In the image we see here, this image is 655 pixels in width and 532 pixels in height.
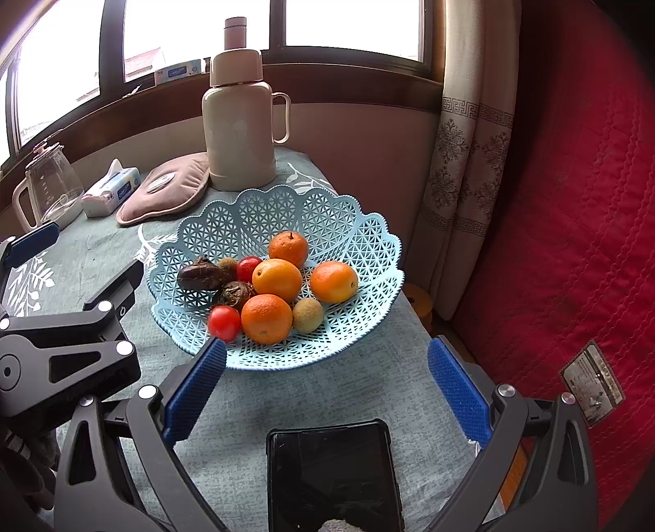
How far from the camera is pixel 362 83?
1.826 feet

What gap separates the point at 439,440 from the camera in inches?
5.06

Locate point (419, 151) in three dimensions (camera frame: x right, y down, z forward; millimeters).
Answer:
(327, -403, 755)

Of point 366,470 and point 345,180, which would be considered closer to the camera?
point 366,470

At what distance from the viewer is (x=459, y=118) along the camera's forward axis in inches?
22.58

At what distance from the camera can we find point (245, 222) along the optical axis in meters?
0.274

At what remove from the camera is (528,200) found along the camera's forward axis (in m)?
0.607

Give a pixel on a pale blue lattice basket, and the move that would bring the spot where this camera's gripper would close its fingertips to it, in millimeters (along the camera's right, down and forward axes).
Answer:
[356, 241], offset (31, -64, 123)

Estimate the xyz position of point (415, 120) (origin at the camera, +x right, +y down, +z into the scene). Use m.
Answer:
(0.295, -0.481, 0.674)

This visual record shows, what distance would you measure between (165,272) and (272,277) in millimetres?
99

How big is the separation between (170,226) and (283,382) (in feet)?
0.909

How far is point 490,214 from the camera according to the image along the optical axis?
2.376 ft

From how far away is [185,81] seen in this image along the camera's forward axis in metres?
0.412

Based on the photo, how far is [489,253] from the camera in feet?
2.648

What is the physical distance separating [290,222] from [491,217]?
82.9cm

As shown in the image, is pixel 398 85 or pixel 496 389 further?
pixel 398 85

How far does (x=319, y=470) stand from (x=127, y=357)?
0.121 meters

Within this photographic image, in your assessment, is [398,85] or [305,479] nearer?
[305,479]

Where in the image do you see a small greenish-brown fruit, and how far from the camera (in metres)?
[308,314], 0.191 metres

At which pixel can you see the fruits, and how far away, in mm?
(276,279), 198 mm
